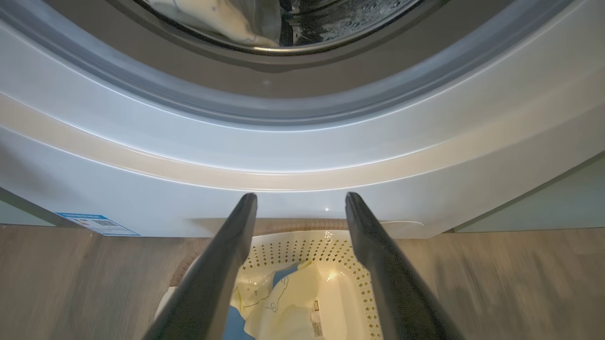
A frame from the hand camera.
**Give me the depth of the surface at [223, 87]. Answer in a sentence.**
It's about 16.4 cm away.

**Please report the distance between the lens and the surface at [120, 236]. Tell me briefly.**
41.7 cm.

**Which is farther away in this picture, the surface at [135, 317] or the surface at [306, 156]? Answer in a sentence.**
The surface at [135, 317] sits farther back.

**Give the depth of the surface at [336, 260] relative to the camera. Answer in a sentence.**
The depth is 39.0 cm.

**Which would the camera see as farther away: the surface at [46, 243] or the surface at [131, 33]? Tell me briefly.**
Farther: the surface at [46, 243]

